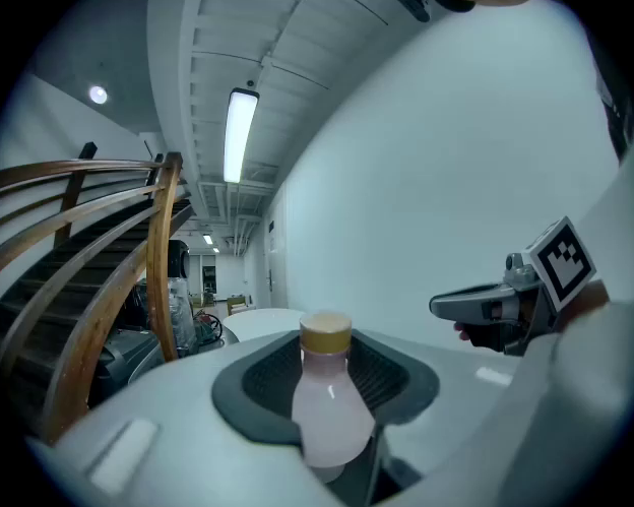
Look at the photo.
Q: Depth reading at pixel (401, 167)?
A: Roughly 1.6 ft
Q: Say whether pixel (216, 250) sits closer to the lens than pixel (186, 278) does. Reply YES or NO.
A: NO
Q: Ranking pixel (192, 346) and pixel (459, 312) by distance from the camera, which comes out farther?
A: Pixel (192, 346)
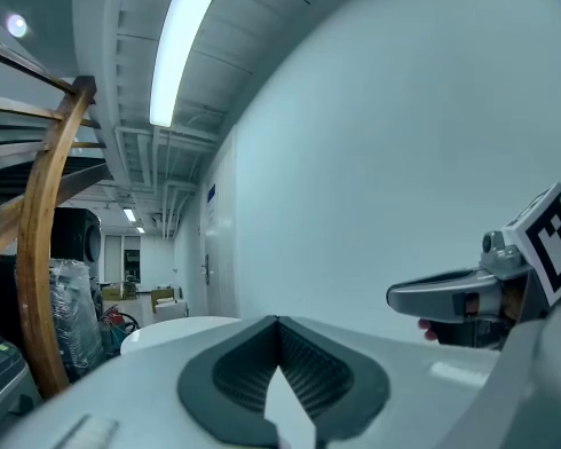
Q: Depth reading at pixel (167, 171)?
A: Roughly 6.4 ft
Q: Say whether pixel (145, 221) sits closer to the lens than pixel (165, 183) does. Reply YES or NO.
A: NO
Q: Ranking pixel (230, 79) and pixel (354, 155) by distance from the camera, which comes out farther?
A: Pixel (230, 79)
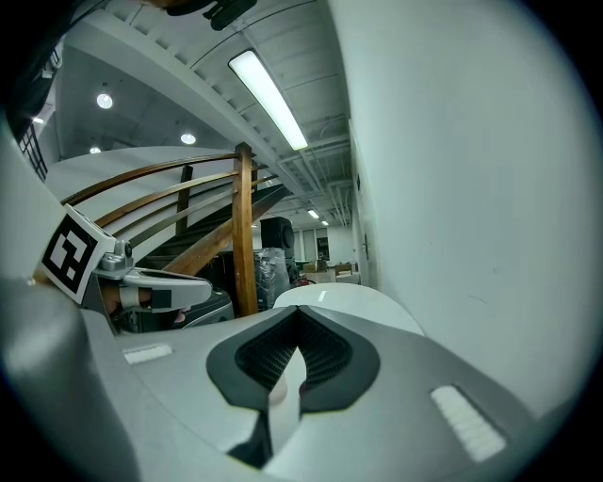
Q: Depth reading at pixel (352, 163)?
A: Roughly 5.3 ft
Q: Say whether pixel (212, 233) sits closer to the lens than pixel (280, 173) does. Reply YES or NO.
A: YES
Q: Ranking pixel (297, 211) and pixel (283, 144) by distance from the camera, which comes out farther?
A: Pixel (297, 211)
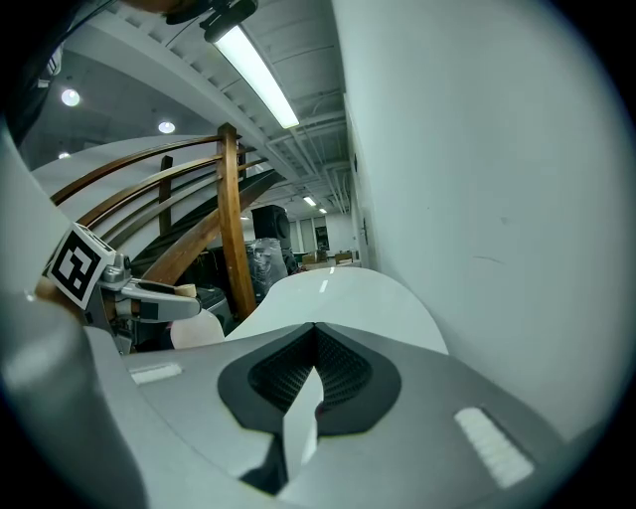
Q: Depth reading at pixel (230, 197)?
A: Roughly 3.9 ft
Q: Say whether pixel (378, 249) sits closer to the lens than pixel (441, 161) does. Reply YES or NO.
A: NO
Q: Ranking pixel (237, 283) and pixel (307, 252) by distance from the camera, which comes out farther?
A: Pixel (307, 252)
